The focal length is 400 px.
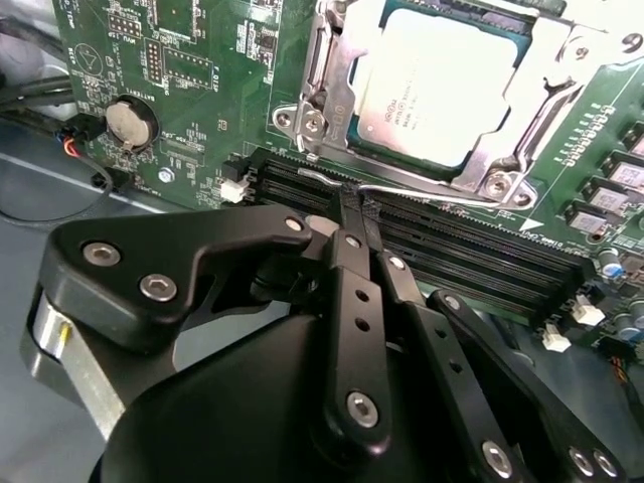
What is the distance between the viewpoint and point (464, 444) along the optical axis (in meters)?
0.065

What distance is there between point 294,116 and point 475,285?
10.7 cm

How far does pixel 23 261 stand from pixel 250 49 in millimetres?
124

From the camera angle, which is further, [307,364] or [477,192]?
[477,192]

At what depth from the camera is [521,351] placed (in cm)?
17.9

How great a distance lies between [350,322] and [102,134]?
0.162m

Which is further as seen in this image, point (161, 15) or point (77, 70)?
point (77, 70)

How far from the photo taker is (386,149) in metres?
0.146

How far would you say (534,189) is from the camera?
0.472ft

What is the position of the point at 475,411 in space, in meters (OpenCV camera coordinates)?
(0.029, 0.032, 0.073)

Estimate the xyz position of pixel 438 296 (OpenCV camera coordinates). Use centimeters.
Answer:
(3.5, 1.7, 11.8)

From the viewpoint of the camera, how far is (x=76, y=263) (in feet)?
0.220

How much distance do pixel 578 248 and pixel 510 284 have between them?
0.097 ft

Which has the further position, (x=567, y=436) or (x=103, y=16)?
(x=103, y=16)

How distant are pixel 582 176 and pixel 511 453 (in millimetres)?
107

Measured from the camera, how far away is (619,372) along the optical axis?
17.0cm

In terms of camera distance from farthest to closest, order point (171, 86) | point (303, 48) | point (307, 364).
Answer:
point (171, 86), point (303, 48), point (307, 364)

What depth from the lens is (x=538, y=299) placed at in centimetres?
16.8

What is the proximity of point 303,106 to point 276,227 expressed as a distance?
5.8 cm

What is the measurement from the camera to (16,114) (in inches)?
8.26

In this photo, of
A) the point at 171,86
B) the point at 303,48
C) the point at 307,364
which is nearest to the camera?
the point at 307,364

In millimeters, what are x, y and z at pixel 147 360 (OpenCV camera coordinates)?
(-29, 21, 68)

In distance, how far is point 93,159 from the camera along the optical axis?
19.6 centimetres
